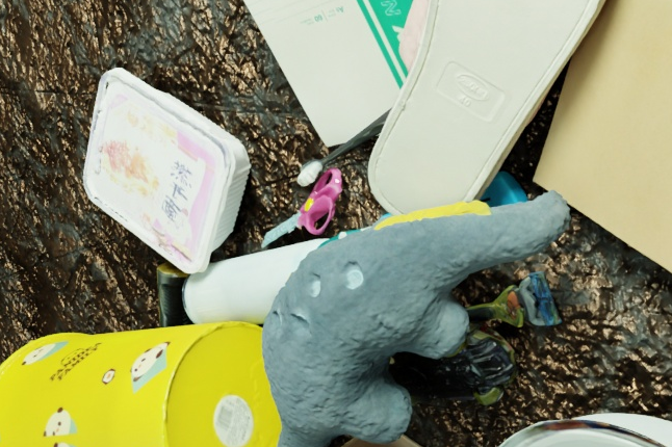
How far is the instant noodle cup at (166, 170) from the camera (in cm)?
88.4
